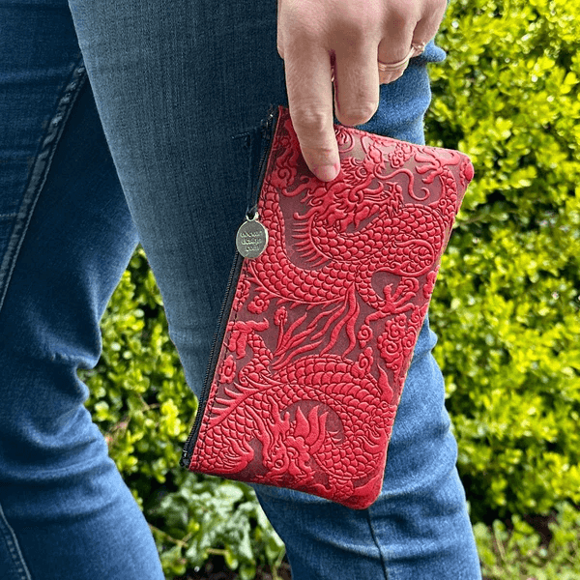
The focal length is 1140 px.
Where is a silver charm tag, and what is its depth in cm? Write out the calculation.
Position in the image: (251, 238)
Opposite edges: (248, 257), (256, 213)
Span in pixels = sqrt((256 - 248)**2 + (257 - 213)**2) = 45 px
Real span ~ 2.5 cm
Distance = focal length * real span / span in pixels = 1140 * 2.5 / 45 = 63.3 cm
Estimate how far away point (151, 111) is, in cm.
61.5
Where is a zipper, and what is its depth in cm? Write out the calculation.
Position in the image: (232, 284)
Opposite edges: (186, 467), (275, 107)
Span in pixels = sqrt((275 - 186)**2 + (467 - 107)**2) = 371 px
Real span ~ 20.4 cm
Distance = focal length * real span / span in pixels = 1140 * 20.4 / 371 = 62.7 cm
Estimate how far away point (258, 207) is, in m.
0.62
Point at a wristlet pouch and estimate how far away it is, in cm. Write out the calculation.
Position in the image: (324, 312)
Opposite edges: (269, 483), (382, 138)
Span in pixels = sqrt((382 - 269)**2 + (483 - 138)**2) = 363 px
Real span ~ 20.4 cm
Distance = focal length * real span / span in pixels = 1140 * 20.4 / 363 = 64.1 cm
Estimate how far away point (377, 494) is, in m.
0.65
